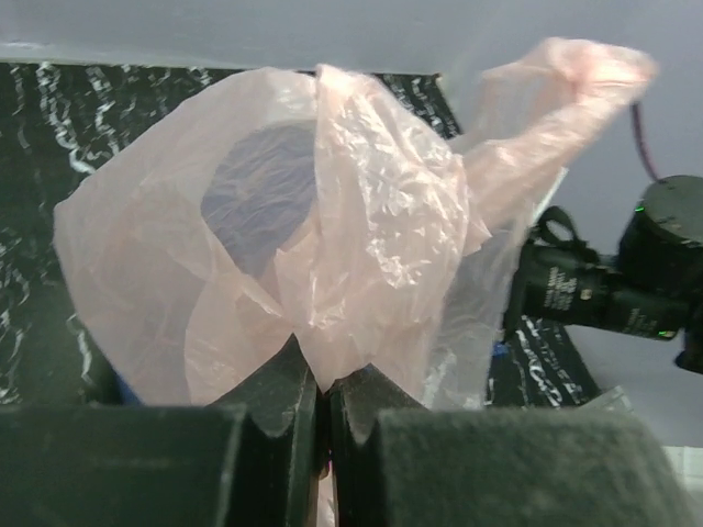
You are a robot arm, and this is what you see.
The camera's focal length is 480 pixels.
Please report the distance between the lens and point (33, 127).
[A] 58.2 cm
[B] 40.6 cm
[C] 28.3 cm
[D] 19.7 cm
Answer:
[A] 58.2 cm
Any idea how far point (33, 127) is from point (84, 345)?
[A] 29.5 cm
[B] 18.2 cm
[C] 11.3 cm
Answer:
[A] 29.5 cm
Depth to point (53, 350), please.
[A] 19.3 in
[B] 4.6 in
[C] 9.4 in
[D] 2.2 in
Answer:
[A] 19.3 in
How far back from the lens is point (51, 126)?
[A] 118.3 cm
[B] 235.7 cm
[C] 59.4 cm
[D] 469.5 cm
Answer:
[C] 59.4 cm
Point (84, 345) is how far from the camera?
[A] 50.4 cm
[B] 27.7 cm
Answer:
[A] 50.4 cm
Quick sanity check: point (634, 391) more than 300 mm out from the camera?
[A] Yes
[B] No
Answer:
[A] Yes
